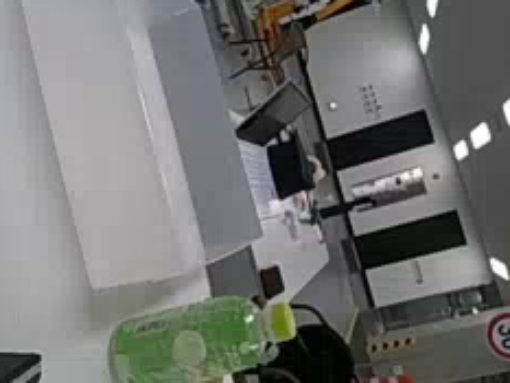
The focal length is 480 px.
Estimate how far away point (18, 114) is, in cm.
37.4
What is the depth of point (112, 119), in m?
0.39
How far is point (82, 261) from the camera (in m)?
0.40
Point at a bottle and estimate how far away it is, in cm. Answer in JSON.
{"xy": [178, 346], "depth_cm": 38.4}
